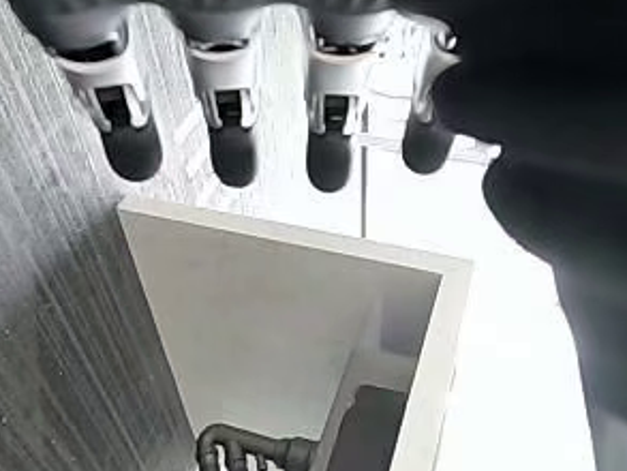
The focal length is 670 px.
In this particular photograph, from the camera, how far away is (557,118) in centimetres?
6.5

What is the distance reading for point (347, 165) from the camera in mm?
179

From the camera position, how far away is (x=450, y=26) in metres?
0.08

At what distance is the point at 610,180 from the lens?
0.07 metres

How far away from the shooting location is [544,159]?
0.228 feet

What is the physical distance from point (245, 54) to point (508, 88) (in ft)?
0.34

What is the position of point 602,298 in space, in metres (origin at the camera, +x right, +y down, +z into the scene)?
(0.031, 0.007, 0.071)

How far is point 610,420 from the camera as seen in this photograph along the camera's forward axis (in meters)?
0.07

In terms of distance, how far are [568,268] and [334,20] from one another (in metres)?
0.07

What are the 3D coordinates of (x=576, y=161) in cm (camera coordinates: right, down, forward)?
(2.6, -0.7, 6.6)

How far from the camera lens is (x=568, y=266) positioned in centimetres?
7.4

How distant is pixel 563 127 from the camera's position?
6.5 centimetres

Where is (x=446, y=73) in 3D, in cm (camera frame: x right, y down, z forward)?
(1.6, -1.9, 7.8)

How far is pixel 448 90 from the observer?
3.07 inches
